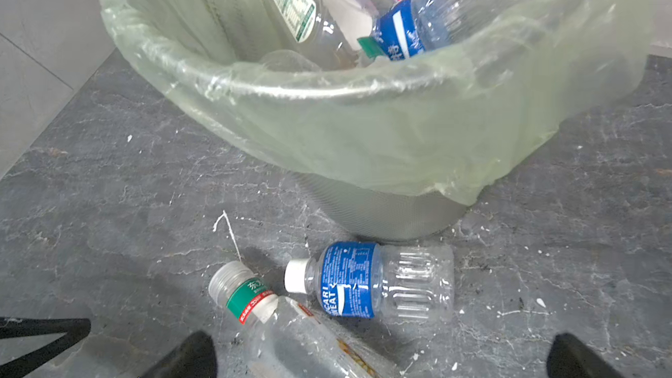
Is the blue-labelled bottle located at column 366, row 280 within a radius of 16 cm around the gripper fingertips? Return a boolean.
false
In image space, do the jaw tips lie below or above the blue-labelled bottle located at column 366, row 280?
below
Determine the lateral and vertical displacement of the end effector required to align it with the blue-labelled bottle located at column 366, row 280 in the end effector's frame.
left: 1.3 cm and down: 14.2 cm
